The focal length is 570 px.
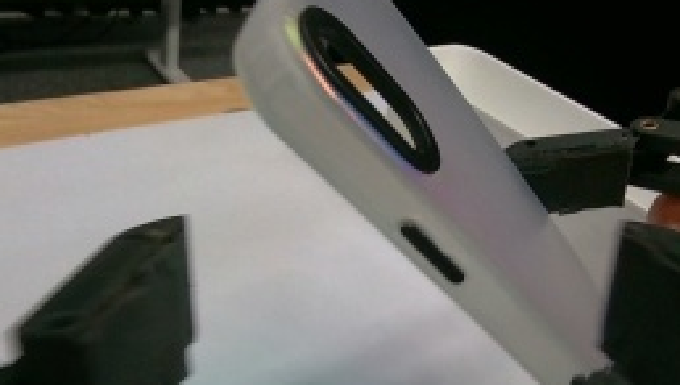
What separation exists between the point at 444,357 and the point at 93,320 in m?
0.279

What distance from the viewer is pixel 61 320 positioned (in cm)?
6.9

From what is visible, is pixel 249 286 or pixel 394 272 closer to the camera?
pixel 249 286

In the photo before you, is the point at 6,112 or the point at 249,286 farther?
the point at 6,112

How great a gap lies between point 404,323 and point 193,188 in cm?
17.5

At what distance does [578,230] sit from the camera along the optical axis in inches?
13.60

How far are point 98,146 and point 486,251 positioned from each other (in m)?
0.381

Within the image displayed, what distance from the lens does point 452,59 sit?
0.471 metres

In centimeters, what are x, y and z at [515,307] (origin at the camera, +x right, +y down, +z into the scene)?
(3.2, 2.1, 10.2)

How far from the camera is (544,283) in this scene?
0.391 ft

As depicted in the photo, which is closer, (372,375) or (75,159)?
(372,375)

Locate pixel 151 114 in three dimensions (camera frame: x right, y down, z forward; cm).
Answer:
(-16.4, -6.7, 50.9)

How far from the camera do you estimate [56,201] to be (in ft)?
1.179

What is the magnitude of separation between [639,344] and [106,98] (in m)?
0.512

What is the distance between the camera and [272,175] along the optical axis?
437mm

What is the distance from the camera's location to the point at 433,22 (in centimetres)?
132.3

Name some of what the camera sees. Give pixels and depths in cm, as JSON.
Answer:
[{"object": "case", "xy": [423, 196], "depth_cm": 9.0}]

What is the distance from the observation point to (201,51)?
2188mm
